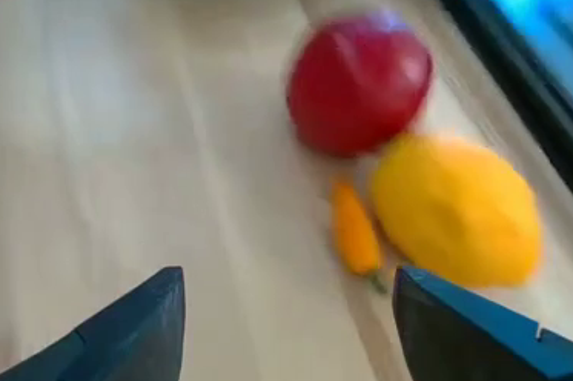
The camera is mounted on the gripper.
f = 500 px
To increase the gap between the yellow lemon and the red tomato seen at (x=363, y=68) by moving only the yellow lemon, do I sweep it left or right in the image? right
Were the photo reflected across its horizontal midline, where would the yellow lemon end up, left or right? right
